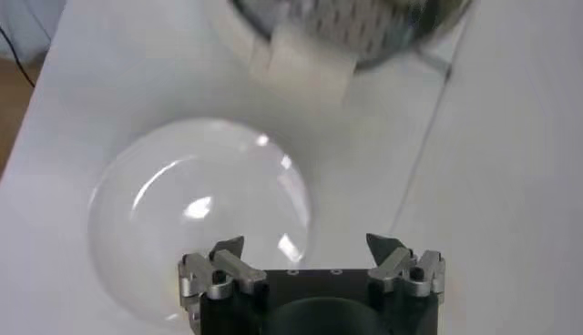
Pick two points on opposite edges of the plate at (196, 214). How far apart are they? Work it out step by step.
Real size ≈ 30.6 cm
Edge pixels: (95, 267), (292, 163)
Apparent size = √((292 - 95)² + (267 - 163)²) = 223 px
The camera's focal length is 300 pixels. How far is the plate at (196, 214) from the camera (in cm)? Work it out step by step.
Distance from the camera = focal length · real size / apparent size = 300 · 30.6 / 223 = 41.2 cm
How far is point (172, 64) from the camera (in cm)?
41.5
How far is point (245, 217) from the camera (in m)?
0.472
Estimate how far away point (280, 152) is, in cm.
45.4
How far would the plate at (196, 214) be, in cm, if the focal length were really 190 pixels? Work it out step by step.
Distance from the camera = focal length · real size / apparent size = 190 · 30.6 / 223 = 26.1 cm
